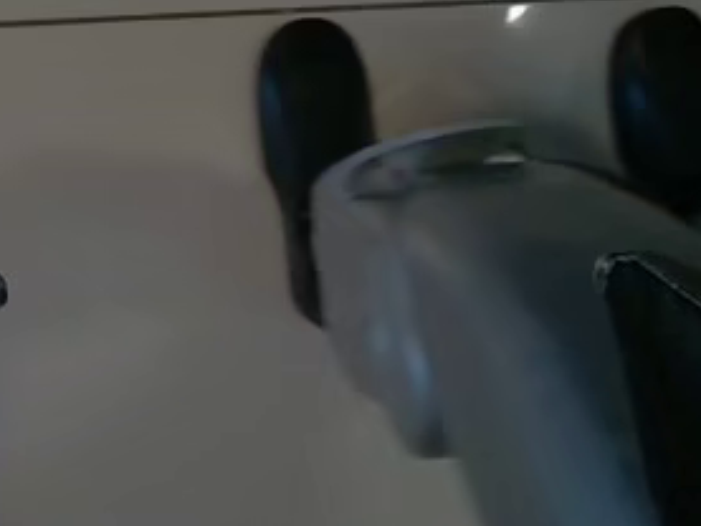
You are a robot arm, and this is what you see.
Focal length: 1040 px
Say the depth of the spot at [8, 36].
Approximately 23.6 inches.
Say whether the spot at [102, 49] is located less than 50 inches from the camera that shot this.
Yes
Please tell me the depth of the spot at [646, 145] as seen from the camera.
Around 26.6 inches.
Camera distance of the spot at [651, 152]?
26.6 inches from the camera.
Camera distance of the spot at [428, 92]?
The spot at [428, 92] sits about 25.9 inches away.
